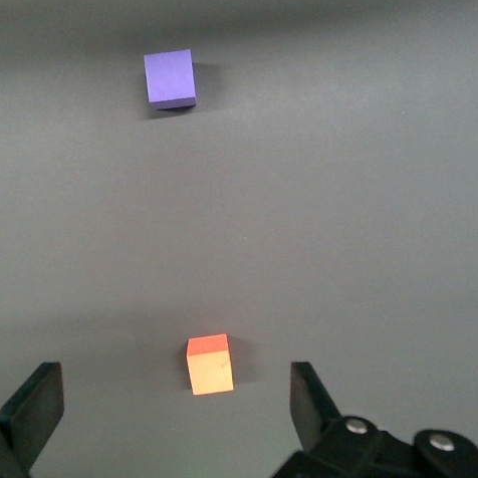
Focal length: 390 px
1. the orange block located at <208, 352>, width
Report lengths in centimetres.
6.3cm.
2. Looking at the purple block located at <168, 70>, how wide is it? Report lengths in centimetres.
6.3cm.
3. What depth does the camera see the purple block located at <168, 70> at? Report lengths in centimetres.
51.3cm.
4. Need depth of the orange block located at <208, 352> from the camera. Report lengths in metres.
0.569m.
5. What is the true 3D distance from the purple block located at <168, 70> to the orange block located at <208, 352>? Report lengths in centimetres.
39.8cm.
